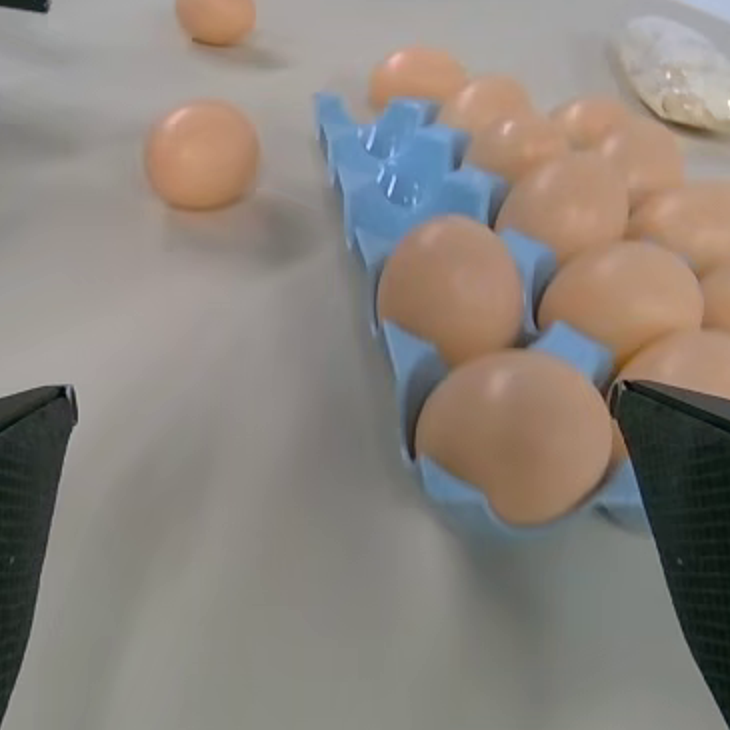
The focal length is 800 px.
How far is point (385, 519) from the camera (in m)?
0.194
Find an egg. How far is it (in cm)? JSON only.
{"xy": [513, 423], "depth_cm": 18.8}
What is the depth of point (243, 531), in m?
0.186
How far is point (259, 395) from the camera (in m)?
0.227
